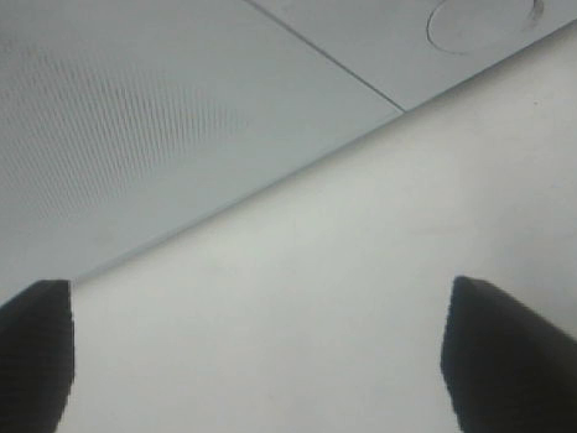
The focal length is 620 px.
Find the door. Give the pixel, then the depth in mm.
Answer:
[46, 76], 193 mm

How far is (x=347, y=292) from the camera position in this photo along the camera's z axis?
270 mm

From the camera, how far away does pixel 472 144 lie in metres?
0.25

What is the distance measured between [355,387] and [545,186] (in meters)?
0.11

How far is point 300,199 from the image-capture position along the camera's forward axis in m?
0.30

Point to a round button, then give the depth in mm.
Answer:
(479, 11), 194 mm

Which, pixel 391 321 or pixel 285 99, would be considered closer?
pixel 285 99

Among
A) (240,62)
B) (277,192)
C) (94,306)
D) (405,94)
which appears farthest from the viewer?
(94,306)

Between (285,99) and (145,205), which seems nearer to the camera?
(285,99)

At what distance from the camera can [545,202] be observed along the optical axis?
0.23 m

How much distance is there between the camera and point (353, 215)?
280 millimetres

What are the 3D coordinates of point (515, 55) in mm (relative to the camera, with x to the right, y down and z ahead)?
(89, -64, 246)

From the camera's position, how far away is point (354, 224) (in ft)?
0.91

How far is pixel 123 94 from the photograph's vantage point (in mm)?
206

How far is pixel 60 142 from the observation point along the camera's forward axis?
0.23 m

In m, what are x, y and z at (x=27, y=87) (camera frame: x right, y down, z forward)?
(-0.085, -0.042, 0.196)

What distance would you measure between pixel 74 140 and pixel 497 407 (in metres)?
0.17

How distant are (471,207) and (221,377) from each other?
0.473 feet

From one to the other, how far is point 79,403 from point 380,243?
22.2 cm
